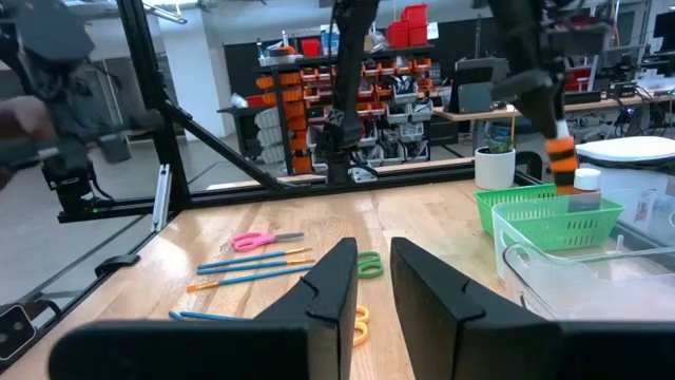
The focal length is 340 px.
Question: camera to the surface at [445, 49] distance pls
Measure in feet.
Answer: About 15 ft.

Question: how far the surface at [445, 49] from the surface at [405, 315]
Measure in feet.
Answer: About 17 ft.

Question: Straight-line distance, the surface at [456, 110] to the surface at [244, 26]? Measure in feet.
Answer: About 11 ft.

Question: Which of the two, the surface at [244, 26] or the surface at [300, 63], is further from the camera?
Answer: The surface at [244, 26].

